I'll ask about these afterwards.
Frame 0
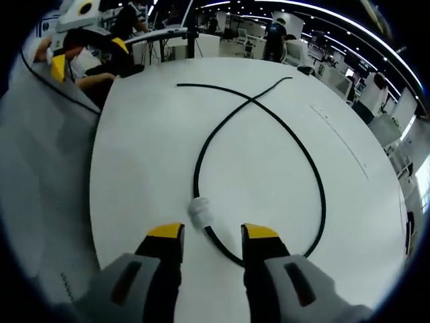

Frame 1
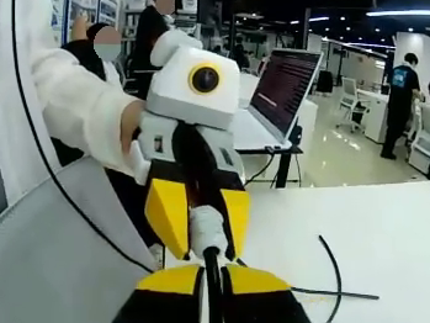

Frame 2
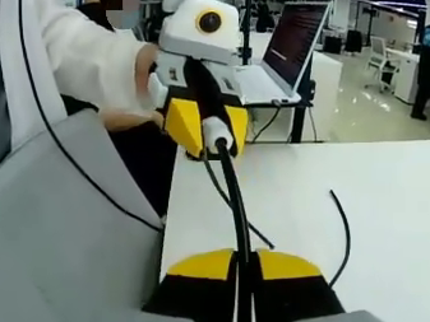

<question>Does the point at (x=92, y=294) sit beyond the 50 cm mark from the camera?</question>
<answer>no</answer>
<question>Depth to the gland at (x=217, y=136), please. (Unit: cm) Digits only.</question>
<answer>18.6</answer>
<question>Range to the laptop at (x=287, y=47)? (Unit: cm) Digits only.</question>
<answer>67.0</answer>
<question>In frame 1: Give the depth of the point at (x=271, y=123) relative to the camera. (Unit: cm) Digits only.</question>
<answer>69.9</answer>
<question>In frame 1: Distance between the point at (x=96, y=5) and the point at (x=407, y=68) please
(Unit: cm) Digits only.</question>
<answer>408.9</answer>
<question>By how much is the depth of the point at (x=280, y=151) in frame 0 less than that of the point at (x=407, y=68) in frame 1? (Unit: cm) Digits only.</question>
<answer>233.2</answer>
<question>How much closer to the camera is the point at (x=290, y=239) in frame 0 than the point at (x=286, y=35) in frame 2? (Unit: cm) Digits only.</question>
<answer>55.8</answer>
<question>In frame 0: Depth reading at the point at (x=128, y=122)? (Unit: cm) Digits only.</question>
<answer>23.1</answer>
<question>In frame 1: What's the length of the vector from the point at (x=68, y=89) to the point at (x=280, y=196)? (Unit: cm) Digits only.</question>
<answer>57.5</answer>
